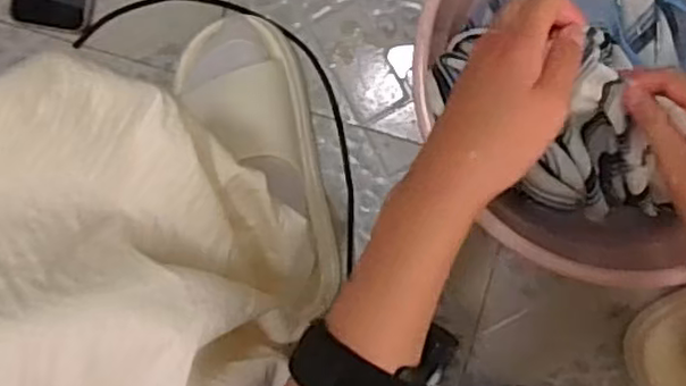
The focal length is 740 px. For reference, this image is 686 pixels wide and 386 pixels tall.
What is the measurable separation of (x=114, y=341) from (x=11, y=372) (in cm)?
4.1

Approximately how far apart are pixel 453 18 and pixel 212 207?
0.258 metres

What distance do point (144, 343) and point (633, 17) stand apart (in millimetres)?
465

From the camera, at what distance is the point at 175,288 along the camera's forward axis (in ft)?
1.166

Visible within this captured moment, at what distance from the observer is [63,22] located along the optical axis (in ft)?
2.222

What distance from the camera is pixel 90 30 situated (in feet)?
2.245

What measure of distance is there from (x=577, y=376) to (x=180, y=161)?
1.355 feet

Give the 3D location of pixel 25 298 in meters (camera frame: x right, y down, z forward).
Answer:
(-0.121, 0.039, 0.308)

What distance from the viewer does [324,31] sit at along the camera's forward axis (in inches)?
26.15

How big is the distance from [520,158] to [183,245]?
0.194m

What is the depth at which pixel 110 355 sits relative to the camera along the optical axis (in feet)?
1.069

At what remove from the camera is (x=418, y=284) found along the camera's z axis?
1.179 feet

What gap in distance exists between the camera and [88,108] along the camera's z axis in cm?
36.1

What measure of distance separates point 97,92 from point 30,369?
0.130 m

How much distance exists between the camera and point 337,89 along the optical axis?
26.18 inches

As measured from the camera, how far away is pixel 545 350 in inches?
25.61

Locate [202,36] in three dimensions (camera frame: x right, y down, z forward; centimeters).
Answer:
(-11.9, -13.7, 64.4)

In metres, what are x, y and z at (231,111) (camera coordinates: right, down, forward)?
(-0.087, -0.067, 0.599)
